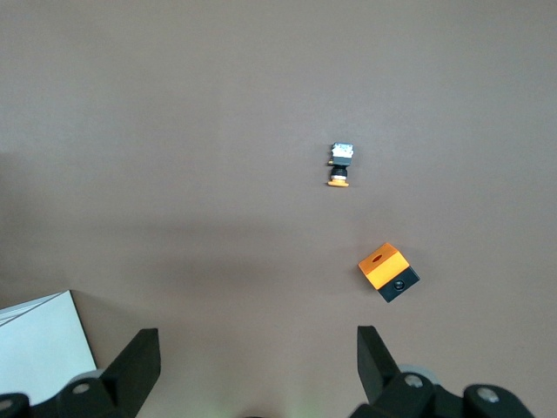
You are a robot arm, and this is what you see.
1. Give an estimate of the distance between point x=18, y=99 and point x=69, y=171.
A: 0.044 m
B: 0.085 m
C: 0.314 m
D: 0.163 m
D
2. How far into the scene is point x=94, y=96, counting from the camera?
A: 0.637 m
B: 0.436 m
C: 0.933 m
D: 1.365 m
A
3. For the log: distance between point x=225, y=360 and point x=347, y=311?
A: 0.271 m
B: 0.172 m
A
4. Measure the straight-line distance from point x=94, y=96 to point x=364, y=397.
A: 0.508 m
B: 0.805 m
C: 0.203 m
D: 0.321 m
B
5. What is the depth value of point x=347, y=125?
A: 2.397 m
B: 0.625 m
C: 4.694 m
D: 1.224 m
B
